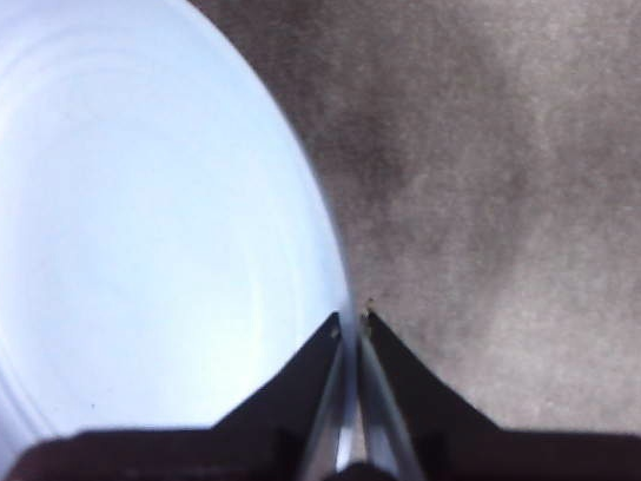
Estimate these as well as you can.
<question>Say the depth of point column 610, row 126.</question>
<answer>0.165 meters</answer>
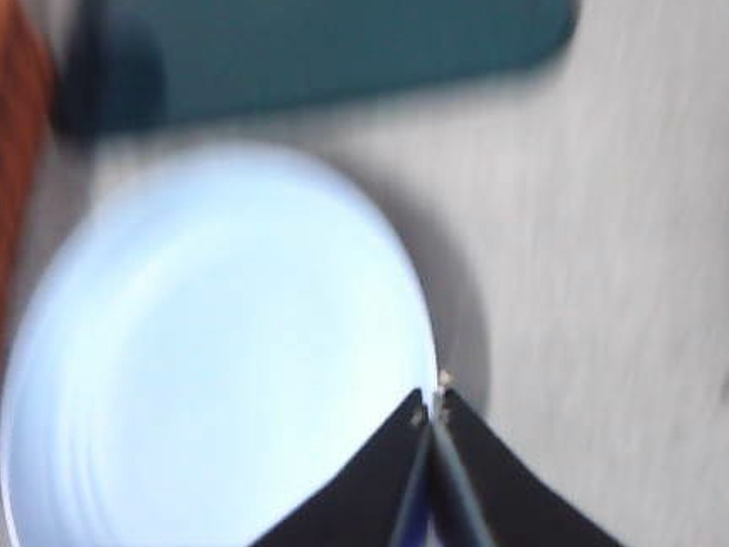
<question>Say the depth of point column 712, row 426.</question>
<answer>0.228 meters</answer>
